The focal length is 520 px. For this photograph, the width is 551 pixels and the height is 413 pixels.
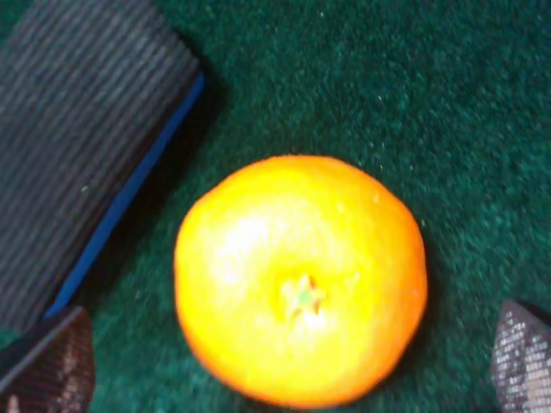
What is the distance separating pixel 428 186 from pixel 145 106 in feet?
0.33

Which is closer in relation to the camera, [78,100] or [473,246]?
[78,100]

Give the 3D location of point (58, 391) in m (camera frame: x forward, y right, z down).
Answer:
(0.095, -0.039, 0.033)

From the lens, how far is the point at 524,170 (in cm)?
18.0

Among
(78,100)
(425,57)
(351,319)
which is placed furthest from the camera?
(425,57)

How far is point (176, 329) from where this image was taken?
0.19m

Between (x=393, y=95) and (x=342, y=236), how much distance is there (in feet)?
0.24

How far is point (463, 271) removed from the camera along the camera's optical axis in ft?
0.60

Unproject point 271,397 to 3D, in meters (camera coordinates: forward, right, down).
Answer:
(0.139, 0.000, 0.050)

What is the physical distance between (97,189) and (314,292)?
78mm

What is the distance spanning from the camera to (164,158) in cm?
18.8

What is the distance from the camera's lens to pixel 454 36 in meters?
0.18

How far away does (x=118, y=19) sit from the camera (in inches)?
6.31

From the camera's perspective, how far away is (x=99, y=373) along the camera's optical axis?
115mm

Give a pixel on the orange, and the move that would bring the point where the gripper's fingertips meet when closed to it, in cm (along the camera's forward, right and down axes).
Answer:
[300, 279], offset (1.3, 0.2, -1.3)

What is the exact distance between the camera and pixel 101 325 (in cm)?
19.0

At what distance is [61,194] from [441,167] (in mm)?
126
